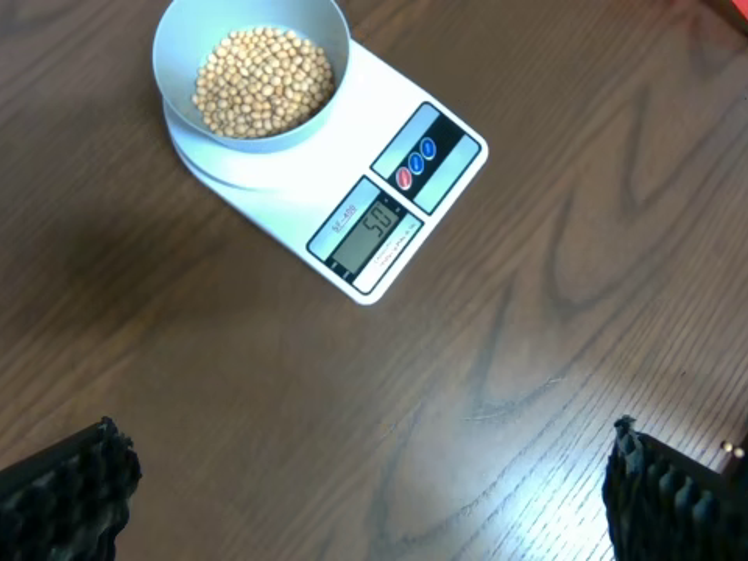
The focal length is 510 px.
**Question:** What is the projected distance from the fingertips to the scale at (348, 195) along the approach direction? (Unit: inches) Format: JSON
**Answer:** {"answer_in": 10.8}

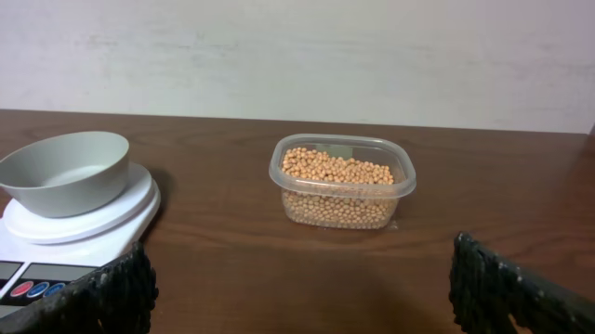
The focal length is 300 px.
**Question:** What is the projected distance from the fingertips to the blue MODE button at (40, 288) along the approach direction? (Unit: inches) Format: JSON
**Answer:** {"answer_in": 4.6}

